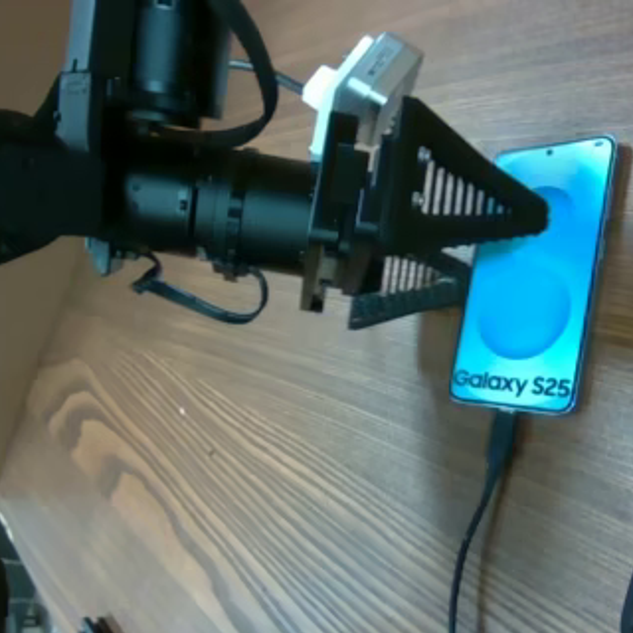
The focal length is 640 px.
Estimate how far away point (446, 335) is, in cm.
37.8
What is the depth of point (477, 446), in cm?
34.3
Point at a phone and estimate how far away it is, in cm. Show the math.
Pixel: (527, 309)
Edge pixels: (512, 406), (555, 144)
Span in pixels = sqrt((555 - 512)**2 + (406 - 144)**2) = 266 px
Real span ~ 14.4 cm
Depth = focal length * real span / span in pixels = 640 * 14.4 / 266 = 34.6 cm
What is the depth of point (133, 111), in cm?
27.5
